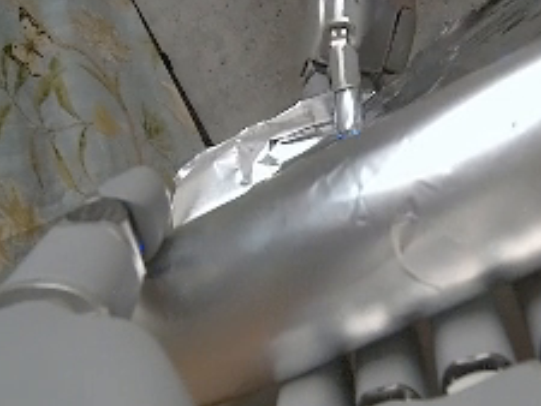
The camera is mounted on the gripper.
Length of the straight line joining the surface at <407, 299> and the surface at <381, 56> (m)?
approx. 0.376 m

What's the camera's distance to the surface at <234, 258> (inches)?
approx. 4.1 in

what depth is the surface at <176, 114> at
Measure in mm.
approx. 861 mm

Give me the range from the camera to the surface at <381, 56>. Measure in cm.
approx. 44.4 cm

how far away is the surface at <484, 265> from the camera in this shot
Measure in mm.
approx. 92 mm

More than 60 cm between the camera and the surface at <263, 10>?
yep

